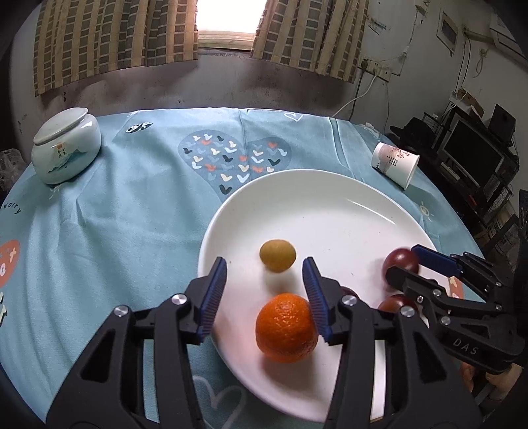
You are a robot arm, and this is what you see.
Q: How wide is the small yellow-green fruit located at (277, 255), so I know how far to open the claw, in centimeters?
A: 2.7
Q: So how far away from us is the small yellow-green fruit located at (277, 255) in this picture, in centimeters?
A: 15.0
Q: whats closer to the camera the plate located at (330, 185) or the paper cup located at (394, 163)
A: plate
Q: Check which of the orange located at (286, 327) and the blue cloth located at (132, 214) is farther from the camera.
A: blue cloth
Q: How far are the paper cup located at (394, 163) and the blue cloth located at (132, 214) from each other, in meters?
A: 0.394
